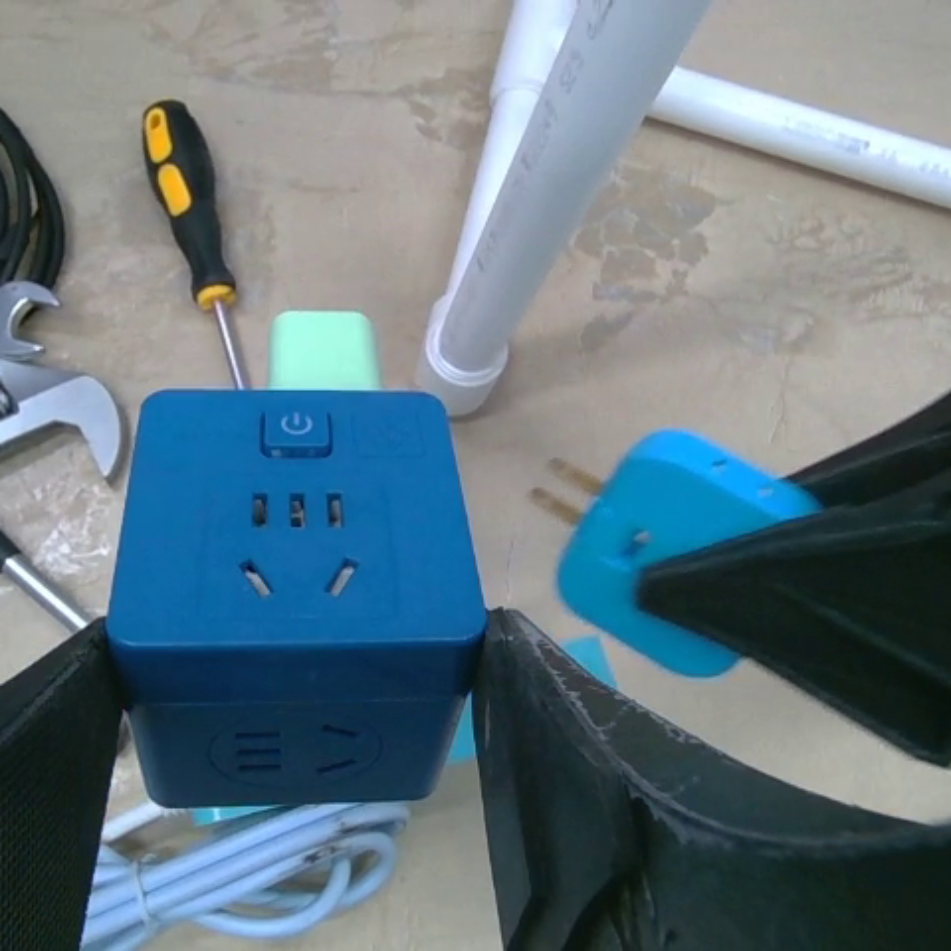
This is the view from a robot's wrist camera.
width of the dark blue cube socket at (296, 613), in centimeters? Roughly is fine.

6 centimeters

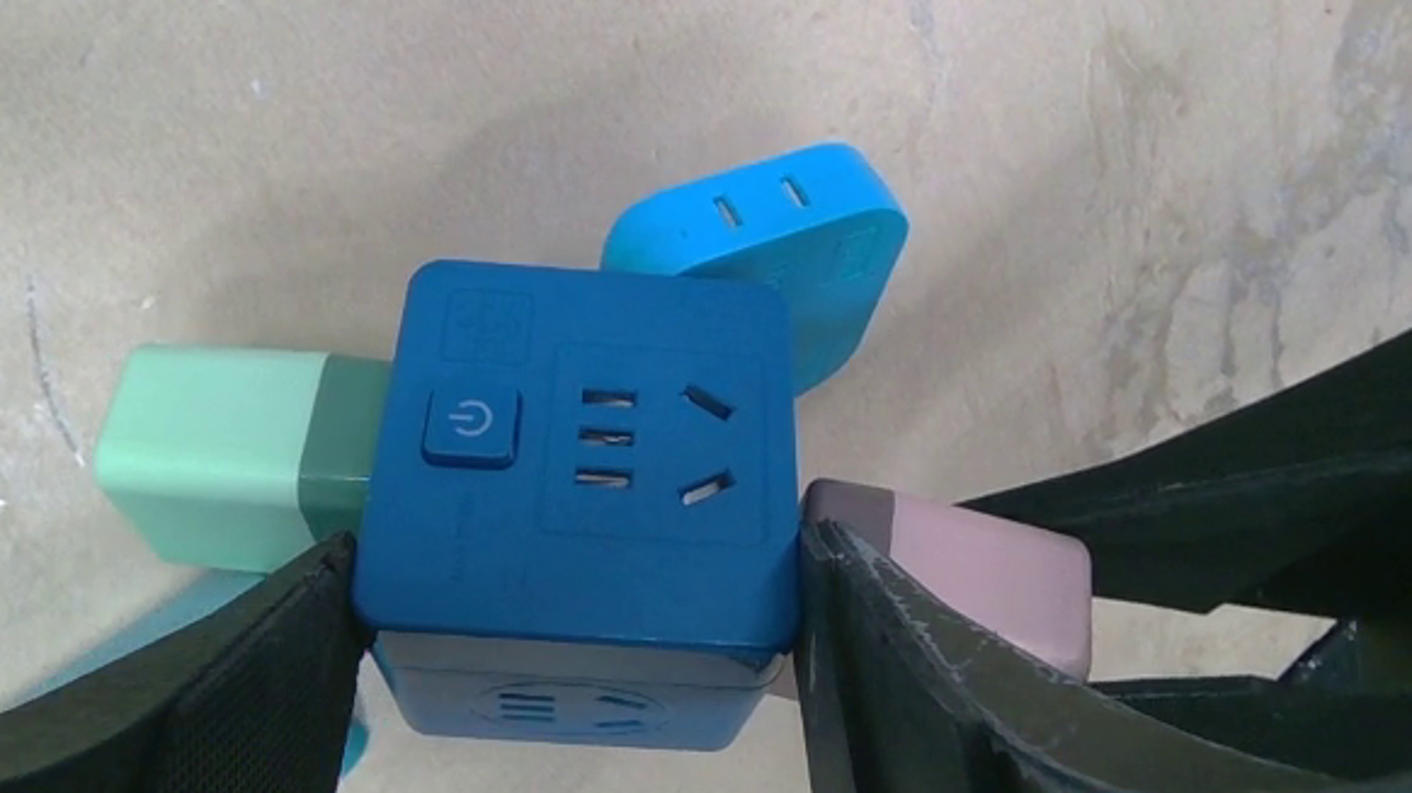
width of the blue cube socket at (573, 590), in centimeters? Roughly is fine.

6 centimeters

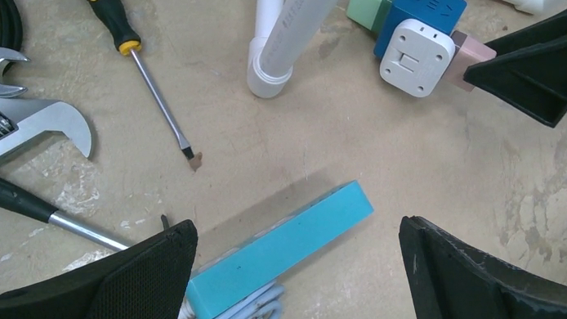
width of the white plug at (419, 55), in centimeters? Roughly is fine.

5 centimeters

